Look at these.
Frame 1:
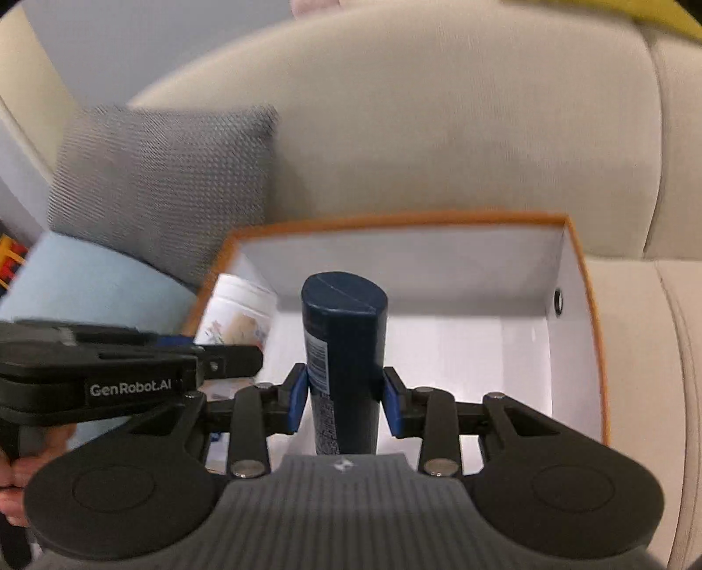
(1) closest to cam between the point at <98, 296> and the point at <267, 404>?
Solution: point at <267, 404>
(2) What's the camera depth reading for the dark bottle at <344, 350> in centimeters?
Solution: 10.7
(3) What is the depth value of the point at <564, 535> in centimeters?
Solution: 3.5
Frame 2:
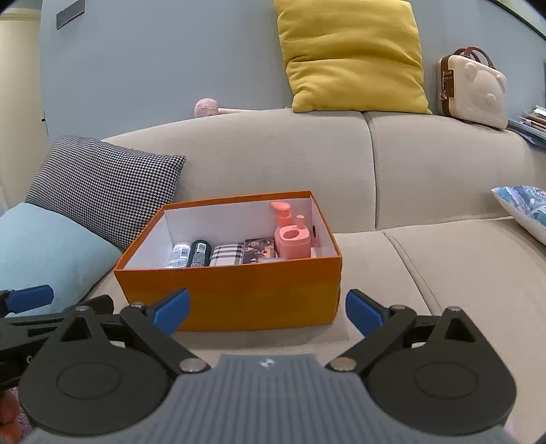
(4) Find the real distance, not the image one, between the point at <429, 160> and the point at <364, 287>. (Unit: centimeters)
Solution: 41.1
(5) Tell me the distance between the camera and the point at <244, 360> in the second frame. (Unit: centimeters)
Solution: 5.9
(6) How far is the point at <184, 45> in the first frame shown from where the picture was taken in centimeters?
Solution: 37.9
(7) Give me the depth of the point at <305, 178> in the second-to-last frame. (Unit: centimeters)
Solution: 33.4
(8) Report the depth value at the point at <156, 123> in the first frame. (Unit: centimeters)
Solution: 31.3
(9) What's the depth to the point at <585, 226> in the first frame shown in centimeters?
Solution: 27.7
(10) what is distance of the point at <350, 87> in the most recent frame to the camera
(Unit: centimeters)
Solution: 55.3
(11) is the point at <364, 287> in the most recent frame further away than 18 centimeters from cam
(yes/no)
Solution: Yes.
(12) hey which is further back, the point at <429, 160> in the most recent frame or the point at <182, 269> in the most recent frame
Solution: point at <429, 160> in the most recent frame
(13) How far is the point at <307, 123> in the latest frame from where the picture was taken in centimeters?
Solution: 58.3
